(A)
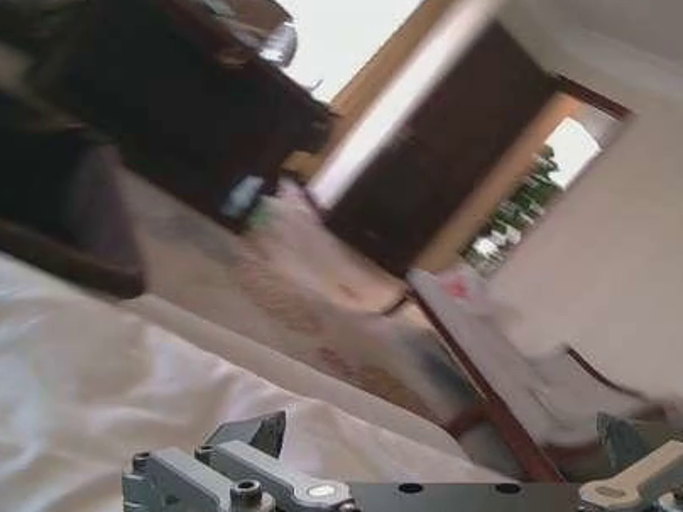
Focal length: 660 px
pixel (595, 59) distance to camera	16.0ft
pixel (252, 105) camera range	10.7ft
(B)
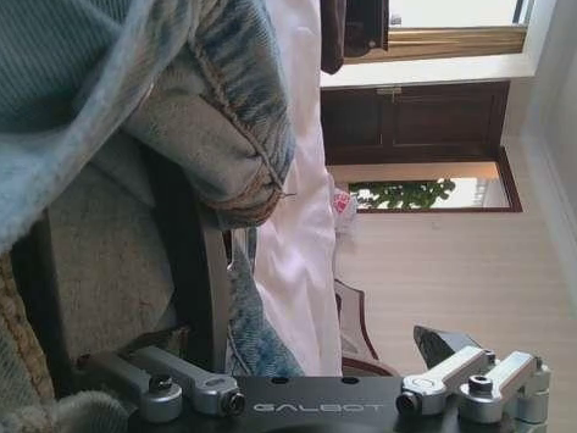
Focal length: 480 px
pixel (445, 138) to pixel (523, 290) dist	5.9ft
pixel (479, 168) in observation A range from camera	17.2ft
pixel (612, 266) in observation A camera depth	13.1ft
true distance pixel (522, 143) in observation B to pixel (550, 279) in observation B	5.6ft
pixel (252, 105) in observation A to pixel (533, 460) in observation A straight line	7.1ft
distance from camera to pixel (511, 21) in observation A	16.0ft
